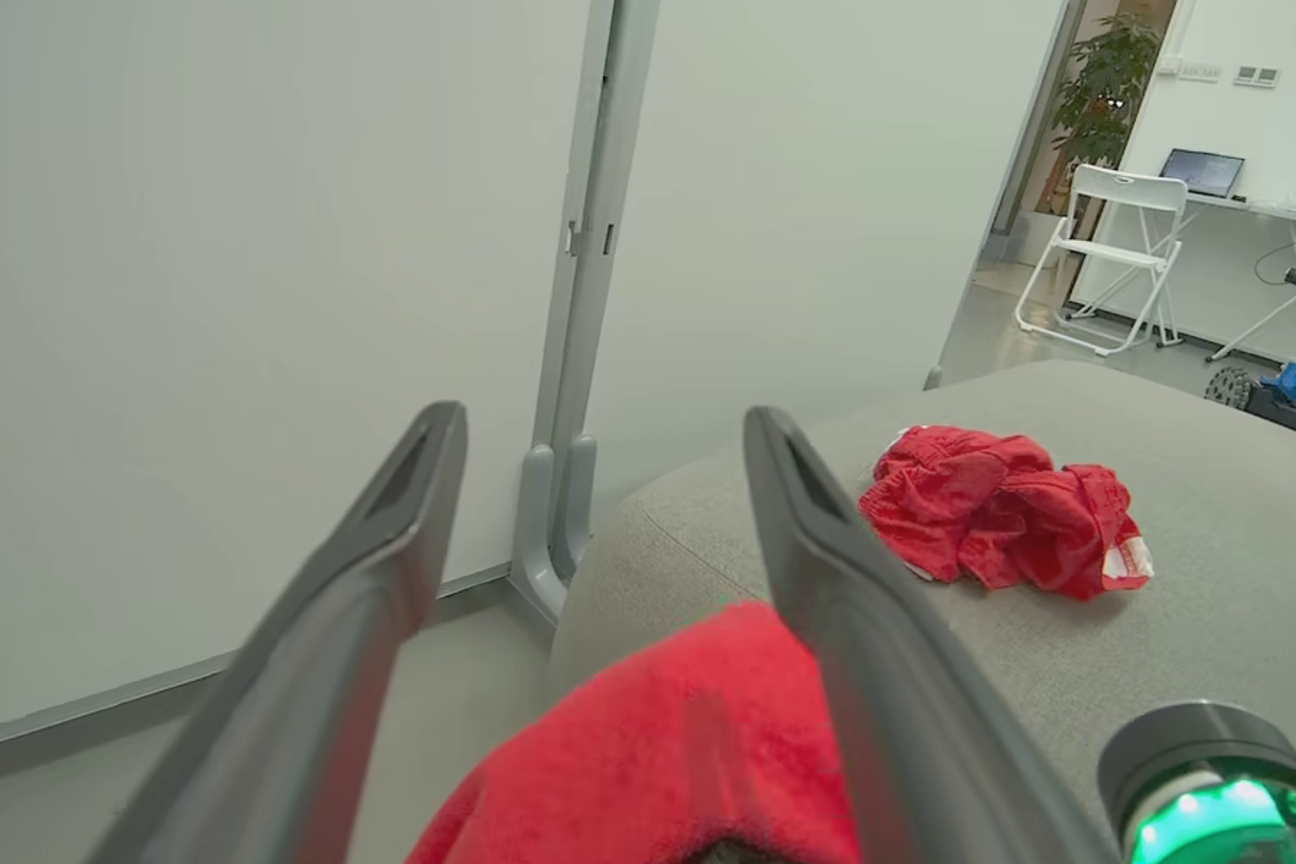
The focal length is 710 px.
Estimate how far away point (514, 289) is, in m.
0.75
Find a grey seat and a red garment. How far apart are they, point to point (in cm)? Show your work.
Grey seat: pixel (1289, 622), depth ≈ 48.2 cm
Red garment: pixel (1000, 517), depth ≈ 46.4 cm
Gap in the image plane ≈ 24.1 cm
Depth gap = 48.2 − 46.4 = 1.8 cm
Total distance = √(gap in the image plane² + depth gap²) = √(24.1² + 1.8²) = 24.2 cm
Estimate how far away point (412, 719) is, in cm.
77.2
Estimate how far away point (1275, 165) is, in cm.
286.6
